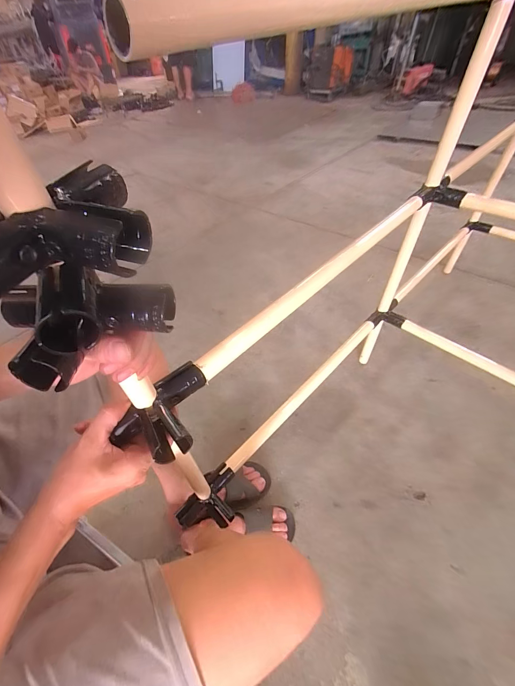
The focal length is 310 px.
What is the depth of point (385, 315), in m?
0.842
